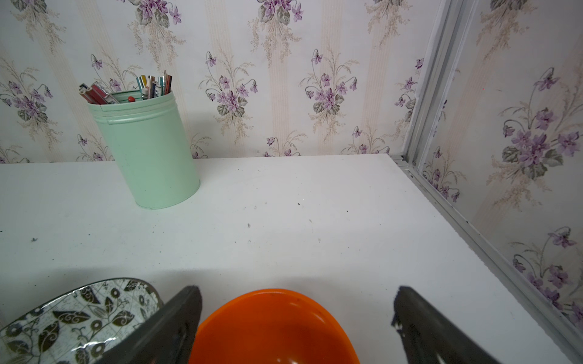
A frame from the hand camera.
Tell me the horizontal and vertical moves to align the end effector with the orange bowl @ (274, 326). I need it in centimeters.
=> left by 1.5 cm, down by 7.5 cm
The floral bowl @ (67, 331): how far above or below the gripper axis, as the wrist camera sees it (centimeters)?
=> down by 7.5 cm
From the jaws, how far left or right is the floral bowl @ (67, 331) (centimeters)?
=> left by 17.0 cm
